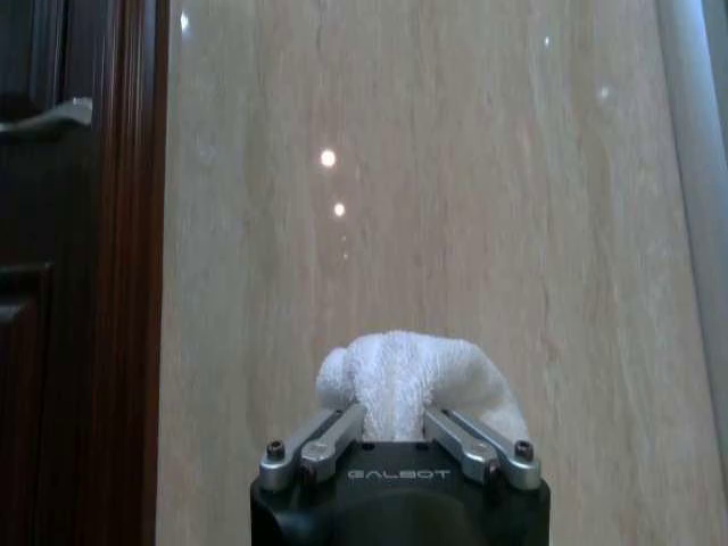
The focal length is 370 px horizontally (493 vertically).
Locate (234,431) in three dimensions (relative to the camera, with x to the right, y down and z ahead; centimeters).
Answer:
(-11.6, 10.2, 32.1)

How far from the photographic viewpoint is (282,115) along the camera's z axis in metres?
0.36

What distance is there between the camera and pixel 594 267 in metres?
0.33

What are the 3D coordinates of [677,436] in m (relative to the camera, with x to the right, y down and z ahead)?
(0.261, 0.102, 0.310)

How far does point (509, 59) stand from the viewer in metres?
0.36

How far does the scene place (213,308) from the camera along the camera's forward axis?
0.34 metres

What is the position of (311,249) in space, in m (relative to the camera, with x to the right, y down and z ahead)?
(-0.052, -0.018, 0.341)

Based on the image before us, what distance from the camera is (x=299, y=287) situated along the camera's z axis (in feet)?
1.10

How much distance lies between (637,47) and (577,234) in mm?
157

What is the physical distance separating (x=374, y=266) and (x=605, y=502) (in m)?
0.24

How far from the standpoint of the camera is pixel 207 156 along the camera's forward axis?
1.164ft

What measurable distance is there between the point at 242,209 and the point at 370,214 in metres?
0.12

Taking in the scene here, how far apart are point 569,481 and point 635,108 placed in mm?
266

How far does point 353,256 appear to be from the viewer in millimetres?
340

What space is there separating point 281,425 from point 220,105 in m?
0.24

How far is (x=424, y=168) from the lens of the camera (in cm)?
34.9

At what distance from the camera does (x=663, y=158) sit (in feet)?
1.12

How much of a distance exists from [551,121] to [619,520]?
0.27 meters
